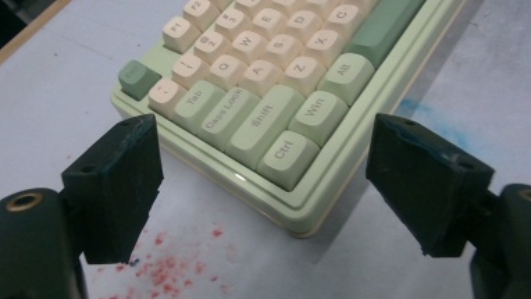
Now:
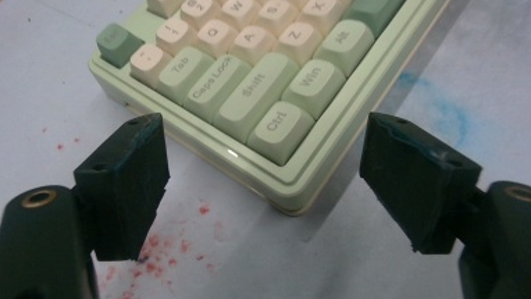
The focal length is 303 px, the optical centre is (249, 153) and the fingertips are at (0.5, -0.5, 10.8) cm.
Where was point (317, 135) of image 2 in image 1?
[322, 162]
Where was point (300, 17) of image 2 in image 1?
[305, 51]
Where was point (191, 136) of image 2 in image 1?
[203, 163]
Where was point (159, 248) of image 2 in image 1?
[175, 269]
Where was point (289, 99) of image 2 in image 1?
[295, 128]
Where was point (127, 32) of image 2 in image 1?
[146, 68]
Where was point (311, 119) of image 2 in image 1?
[317, 147]
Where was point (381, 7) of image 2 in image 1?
[379, 41]
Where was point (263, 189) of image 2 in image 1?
[272, 213]
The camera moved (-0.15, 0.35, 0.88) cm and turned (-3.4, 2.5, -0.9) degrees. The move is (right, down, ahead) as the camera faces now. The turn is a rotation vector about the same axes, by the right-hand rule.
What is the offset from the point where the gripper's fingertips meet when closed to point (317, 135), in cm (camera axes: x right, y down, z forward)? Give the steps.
In image 1: (322, 162)
Lens distortion: small
Without the rotation = (322, 162) rotated by (3.4, -2.5, 0.9) degrees = (308, 145)
Parallax in y = 145 - 135 = 10 px
Pixels from centre = 145 - 153 = -8 px
Depth = (focal length · move down - pixels from centre · move ahead) / parallax = (303 · 0.35 - (-8) · 0.88) / 10 = (106.05 - (-7.04)) / 10 = 113.09 / 10 = 11.3 cm
Right of the camera = (x - centre x) · depth / focal length = (317 - 249) · 11.3 / 303 = 2.5 cm
Down from the camera = (y - centre y) · depth / focal length = (135 - 153) · 11.3 / 303 = -0.7 cm
Offset = (right, down, depth) - fingertips = (2.5, -0.7, 11.3) - (0.5, -0.5, 10.8) = (2.0, -0.2, 0.5) cm
Between the fingers? maybe
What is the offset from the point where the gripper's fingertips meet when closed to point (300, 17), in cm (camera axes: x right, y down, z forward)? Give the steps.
In image 1: (305, 51)
Lens distortion: small
Without the rotation = (305, 51) rotated by (3.4, -2.5, 0.9) degrees = (294, 32)
Parallax in y = 32 - 17 = 15 px
Pixels from centre = 32 - 153 = -121 px
Depth = (focal length · move down - pixels from centre · move ahead) / parallax = (303 · 0.35 - (-121) · 0.88) / 15 = (106.05 - (-106.48)) / 15 = 212.53 / 15 = 14.2 cm
Right of the camera = (x - centre x) · depth / focal length = (300 - 249) · 14.2 / 303 = 2.4 cm
Down from the camera = (y - centre y) · depth / focal length = (17 - 153) · 14.2 / 303 = -6.4 cm
Offset = (right, down, depth) - fingertips = (2.4, -6.4, 14.2) - (0.5, -0.5, 10.8) = (1.9, -5.9, 3.4) cm
Between the fingers? no
